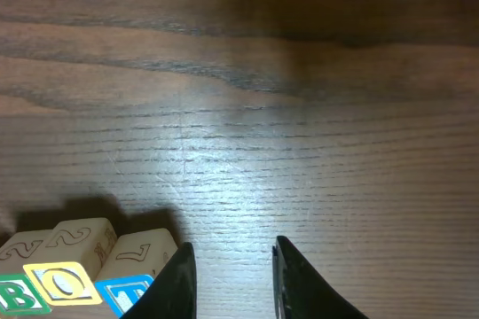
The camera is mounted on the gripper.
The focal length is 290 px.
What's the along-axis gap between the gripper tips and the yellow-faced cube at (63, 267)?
Approx. 1.0 in.
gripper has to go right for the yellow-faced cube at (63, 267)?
No.
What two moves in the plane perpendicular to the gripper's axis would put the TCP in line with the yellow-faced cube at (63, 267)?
Left 2.9 in, down 1.1 in.
